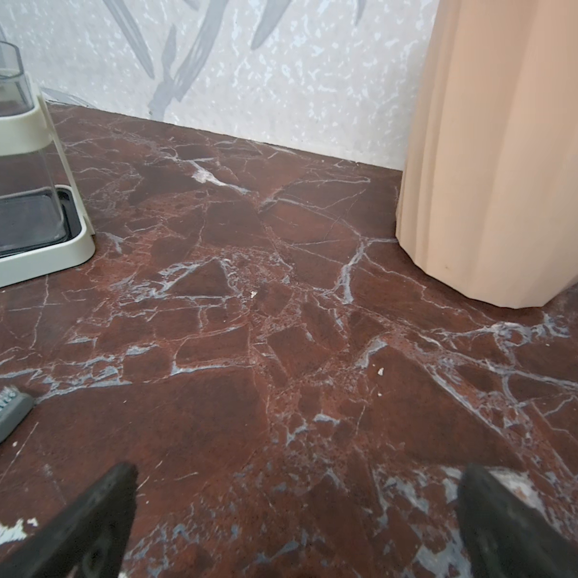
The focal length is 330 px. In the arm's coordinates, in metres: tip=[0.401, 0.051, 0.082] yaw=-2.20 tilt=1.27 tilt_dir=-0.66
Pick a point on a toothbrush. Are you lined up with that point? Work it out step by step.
Toothbrush: pixel (4, 412)
Spot straight below the gripper: (279, 538)
Error right in the picture ≈ -0.138 m
Error up in the picture ≈ 0.042 m
Picture right, in the arm's axes = (cos(yaw), sin(yaw)) = (cos(-2.20), sin(-2.20)) = (-0.589, -0.808)
Picture up, in the arm's axes = (-sin(yaw), cos(yaw)) = (0.808, -0.589)
Move = error right × picture right + error up × picture up = -0.138 × (-0.589, -0.808) + 0.042 × (0.808, -0.589) = (0.115, 0.087) m
Goal = tip + move = (0.401, 0.051) + (0.115, 0.087) = (0.516, 0.138) m
Distance to move = √(0.115² + 0.087²) = 0.144 m
Lined up (within 0.02 m)? 0.144 ≥ 0.02, so no
